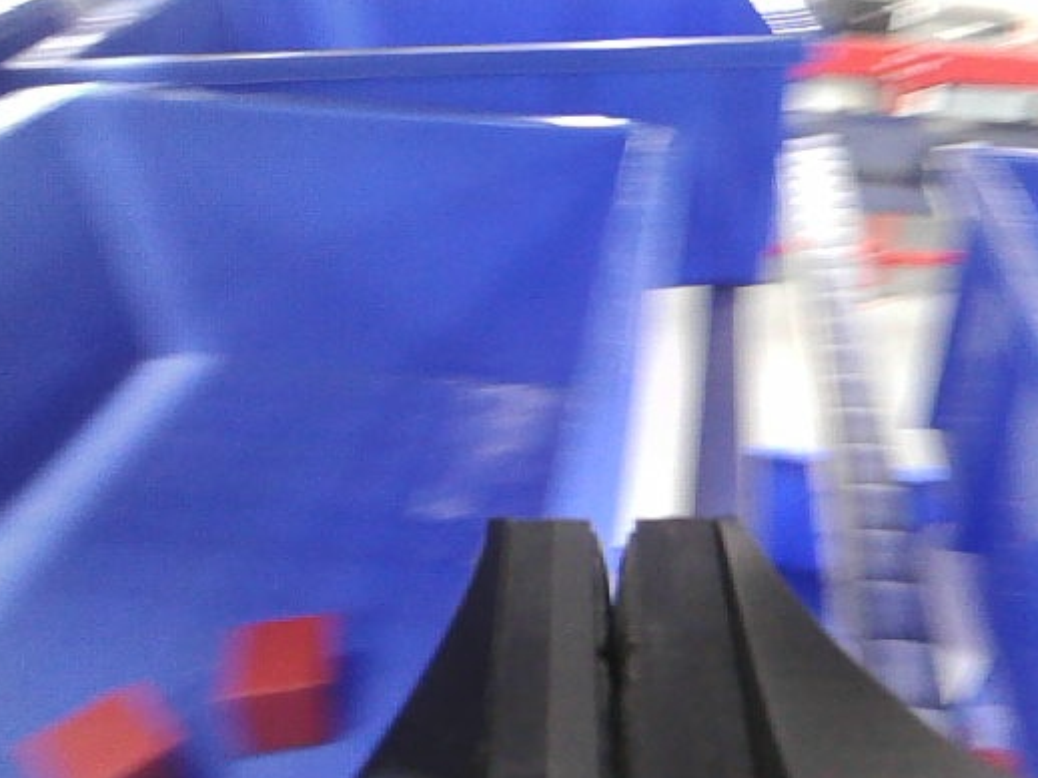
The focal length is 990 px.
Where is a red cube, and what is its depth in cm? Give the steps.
Position in the image: (281, 664)
Endpoints: (278, 620), (278, 748)
Size in the image = 748 - 620 = 128 px
Actual size ≈ 4.8 cm
Depth = focal length · actual size / size in the image = 990 · 4.8 / 128 = 37.1 cm
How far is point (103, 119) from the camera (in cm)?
54.3
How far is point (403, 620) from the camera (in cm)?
43.8
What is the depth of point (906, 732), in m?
0.077
